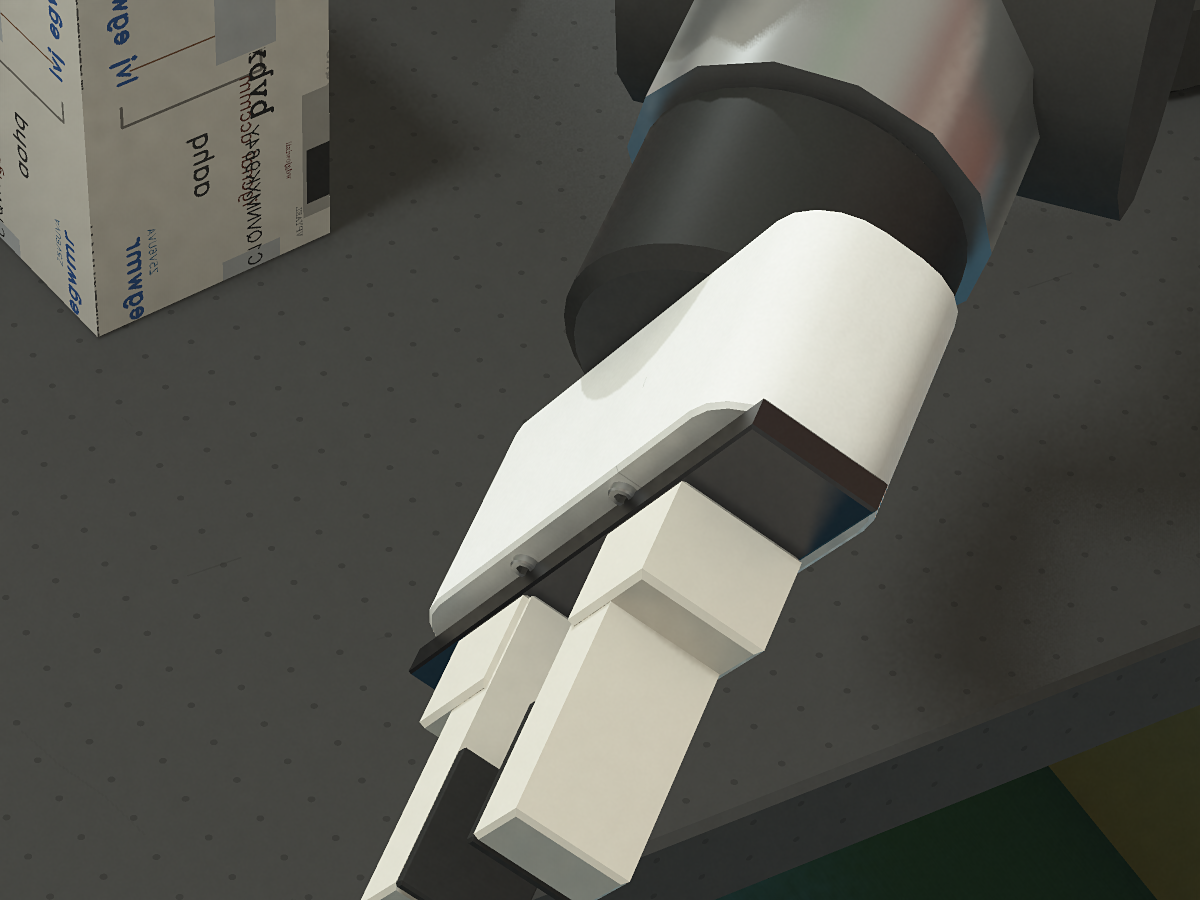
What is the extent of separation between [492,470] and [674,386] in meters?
0.32

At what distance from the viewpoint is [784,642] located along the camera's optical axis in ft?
2.80

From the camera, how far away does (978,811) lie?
73.58 inches

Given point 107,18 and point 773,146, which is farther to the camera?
point 107,18

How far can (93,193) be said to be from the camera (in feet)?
2.90

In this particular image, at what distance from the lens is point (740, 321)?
567mm

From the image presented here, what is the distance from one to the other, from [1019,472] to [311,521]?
0.17 metres

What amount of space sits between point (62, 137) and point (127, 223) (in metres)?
0.03

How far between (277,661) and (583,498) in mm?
265

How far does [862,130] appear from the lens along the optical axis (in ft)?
2.02

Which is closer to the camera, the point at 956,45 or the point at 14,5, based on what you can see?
the point at 956,45

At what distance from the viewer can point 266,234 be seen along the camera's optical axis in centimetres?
93.2

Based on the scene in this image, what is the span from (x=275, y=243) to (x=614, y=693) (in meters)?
0.40

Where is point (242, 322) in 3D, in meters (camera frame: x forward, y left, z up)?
(0.923, 0.090, 0.032)

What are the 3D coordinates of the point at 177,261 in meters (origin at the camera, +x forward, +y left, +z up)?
(0.917, 0.105, 0.047)

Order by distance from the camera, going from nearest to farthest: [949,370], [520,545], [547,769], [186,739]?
[547,769]
[520,545]
[186,739]
[949,370]

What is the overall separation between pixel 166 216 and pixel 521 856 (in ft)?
1.27

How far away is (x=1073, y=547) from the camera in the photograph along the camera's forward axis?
87.9 cm

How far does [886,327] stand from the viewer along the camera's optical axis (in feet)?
1.86

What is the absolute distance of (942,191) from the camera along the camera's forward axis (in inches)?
24.54

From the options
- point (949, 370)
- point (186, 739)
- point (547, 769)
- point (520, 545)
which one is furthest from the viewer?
point (949, 370)

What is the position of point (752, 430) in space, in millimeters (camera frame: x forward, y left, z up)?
(546, -23, 3)
